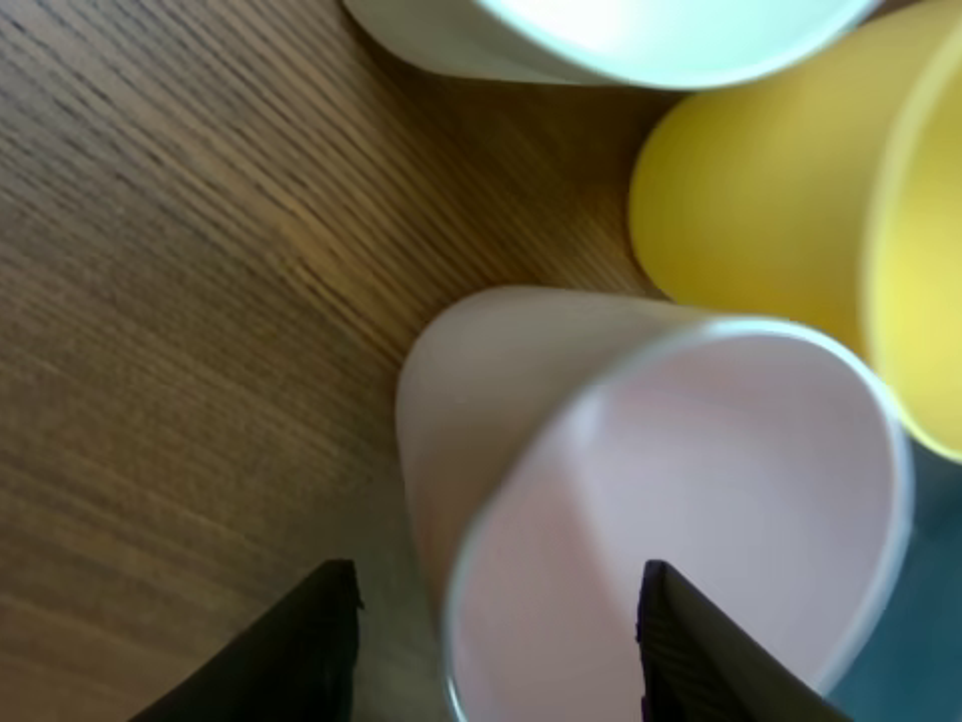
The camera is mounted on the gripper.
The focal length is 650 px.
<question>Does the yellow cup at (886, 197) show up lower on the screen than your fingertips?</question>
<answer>no</answer>
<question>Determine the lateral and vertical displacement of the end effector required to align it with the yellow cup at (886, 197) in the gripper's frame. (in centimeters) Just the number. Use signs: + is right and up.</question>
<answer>[5.2, 5.4]</answer>
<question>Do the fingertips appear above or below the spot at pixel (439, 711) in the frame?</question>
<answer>above</answer>
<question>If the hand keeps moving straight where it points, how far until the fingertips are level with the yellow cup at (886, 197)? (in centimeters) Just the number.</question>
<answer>1.6</answer>
